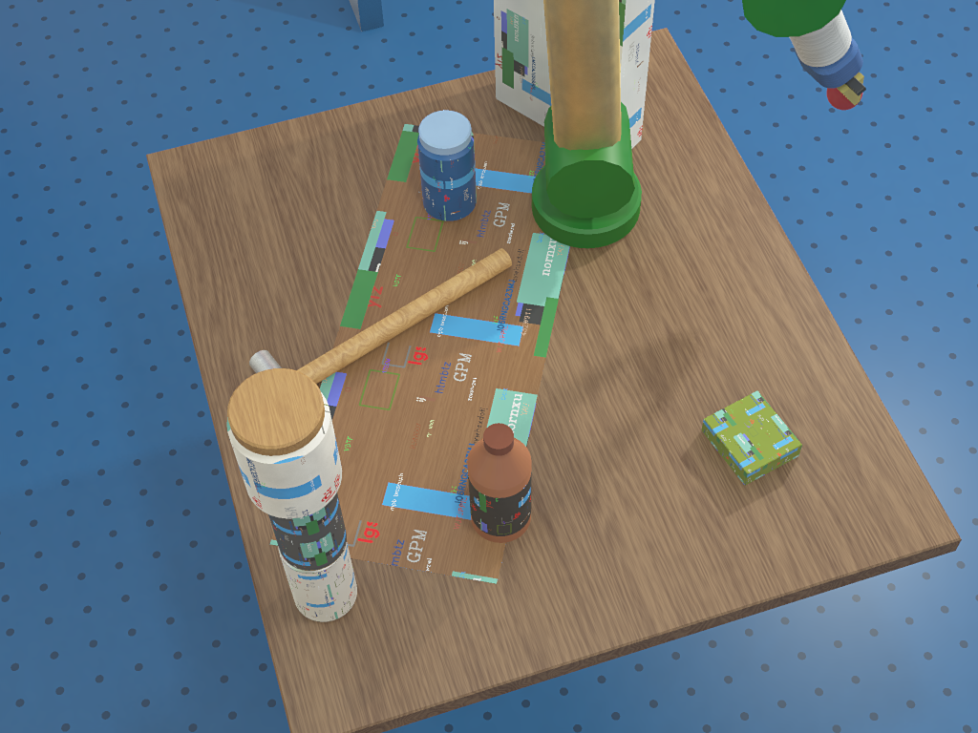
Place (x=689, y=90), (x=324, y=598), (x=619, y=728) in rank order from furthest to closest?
(x=619, y=728) → (x=689, y=90) → (x=324, y=598)

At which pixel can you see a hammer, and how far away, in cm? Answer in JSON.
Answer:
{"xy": [394, 320], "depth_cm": 163.9}

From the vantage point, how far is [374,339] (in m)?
1.628

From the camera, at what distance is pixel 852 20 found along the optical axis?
9.383 feet

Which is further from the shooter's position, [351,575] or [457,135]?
[457,135]

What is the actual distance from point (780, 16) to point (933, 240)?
1.251 metres

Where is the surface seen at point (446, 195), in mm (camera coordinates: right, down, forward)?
(-51, -208, 1707)

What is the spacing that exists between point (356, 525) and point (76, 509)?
2.981ft

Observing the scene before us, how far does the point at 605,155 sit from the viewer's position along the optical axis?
161.5 centimetres

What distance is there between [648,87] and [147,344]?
3.398ft

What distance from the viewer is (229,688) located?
2.084 m

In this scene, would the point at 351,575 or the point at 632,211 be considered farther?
the point at 632,211

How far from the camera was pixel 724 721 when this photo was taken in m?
2.041

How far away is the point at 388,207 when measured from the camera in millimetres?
1769

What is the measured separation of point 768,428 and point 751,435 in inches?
0.86

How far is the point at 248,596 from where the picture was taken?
2.168 m

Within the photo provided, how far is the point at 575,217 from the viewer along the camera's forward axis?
1.708m

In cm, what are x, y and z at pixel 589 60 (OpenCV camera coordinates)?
(10.8, -32.7, 150.4)
